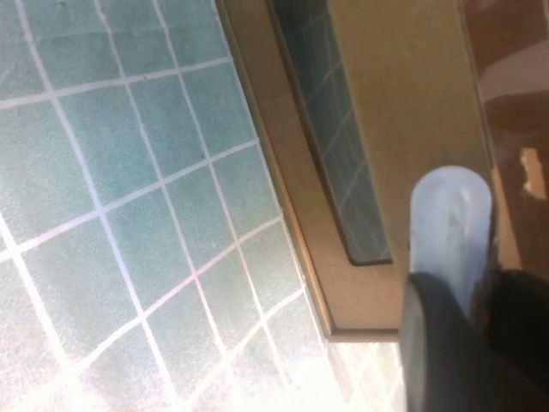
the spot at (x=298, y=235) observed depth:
12.8 inches
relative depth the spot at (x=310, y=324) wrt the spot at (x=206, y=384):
3.5 inches
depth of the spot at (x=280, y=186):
12.4 inches
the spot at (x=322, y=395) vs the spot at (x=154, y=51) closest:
the spot at (x=154, y=51)
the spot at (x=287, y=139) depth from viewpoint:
11.7 inches
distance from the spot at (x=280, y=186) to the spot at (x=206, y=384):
4.9 inches
